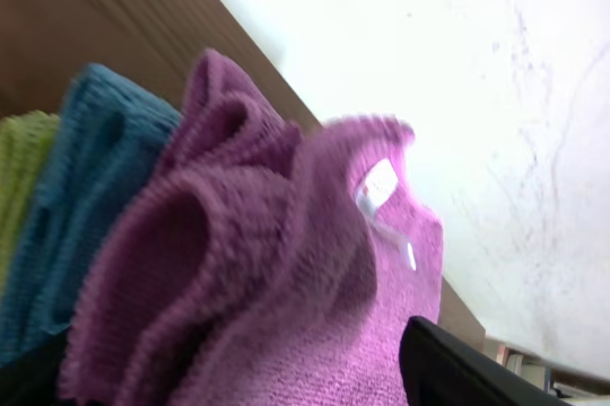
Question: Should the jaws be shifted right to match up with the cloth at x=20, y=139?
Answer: No

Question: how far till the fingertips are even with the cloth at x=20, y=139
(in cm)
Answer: 4.3

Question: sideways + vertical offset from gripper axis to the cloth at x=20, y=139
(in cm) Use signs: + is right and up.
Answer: [-7.4, 4.0]

